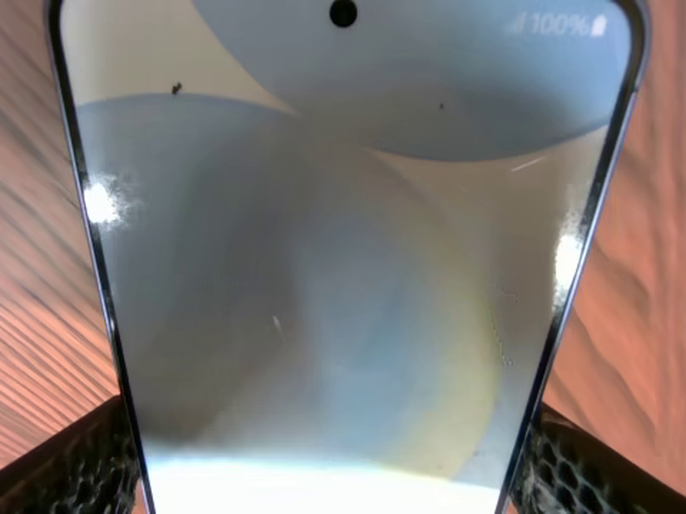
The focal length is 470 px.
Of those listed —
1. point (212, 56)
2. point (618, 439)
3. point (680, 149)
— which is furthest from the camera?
point (618, 439)

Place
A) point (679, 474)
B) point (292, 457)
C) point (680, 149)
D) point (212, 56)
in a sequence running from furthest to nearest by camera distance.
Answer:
point (679, 474) → point (680, 149) → point (292, 457) → point (212, 56)

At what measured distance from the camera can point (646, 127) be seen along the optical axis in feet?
0.348

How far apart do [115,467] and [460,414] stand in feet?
0.202

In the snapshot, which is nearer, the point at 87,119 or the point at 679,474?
the point at 87,119

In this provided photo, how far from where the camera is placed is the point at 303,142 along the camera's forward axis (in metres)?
0.065

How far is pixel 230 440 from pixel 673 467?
22.0 cm

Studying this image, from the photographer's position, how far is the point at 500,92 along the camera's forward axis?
0.062 m

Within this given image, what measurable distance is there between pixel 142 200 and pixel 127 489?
5.5 centimetres

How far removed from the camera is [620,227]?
0.123 metres

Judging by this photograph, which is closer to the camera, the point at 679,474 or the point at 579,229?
the point at 579,229

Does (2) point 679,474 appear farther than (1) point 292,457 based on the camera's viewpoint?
Yes

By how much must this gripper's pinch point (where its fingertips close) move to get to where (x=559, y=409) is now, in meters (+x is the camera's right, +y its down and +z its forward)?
(0.082, 0.022, 0.076)

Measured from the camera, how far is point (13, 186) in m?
0.099

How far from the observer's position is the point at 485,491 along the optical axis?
90mm

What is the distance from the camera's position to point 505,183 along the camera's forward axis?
0.219ft

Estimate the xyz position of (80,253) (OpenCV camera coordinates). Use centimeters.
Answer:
(-6.4, -0.1, 11.1)

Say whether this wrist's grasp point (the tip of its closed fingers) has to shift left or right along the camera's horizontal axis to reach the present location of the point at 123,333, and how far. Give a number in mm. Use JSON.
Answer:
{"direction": "left", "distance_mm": 35}

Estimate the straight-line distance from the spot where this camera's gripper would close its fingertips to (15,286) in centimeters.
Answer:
8.7

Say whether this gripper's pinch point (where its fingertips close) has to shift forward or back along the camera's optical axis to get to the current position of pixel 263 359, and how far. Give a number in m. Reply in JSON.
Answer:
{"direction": "back", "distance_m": 0.017}

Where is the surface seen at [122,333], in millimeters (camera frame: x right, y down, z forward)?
(-37, 13, 78)

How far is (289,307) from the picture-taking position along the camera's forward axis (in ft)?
0.243

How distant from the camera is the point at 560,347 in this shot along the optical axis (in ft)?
0.491

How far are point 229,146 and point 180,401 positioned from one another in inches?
1.85

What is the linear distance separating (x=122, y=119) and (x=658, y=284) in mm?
146

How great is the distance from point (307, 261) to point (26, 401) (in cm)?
12.4

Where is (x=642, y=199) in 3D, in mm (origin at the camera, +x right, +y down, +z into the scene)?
(76, -15, 118)
